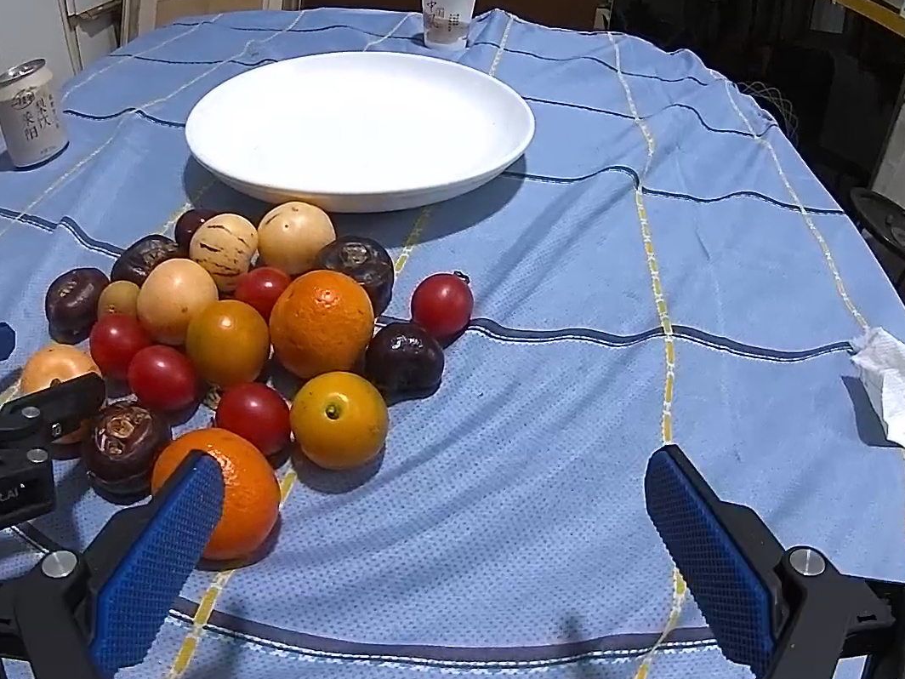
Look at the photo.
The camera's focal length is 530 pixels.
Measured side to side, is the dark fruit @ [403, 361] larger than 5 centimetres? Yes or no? No
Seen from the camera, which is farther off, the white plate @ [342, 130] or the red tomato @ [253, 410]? white plate
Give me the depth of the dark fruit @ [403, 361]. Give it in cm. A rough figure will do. 21
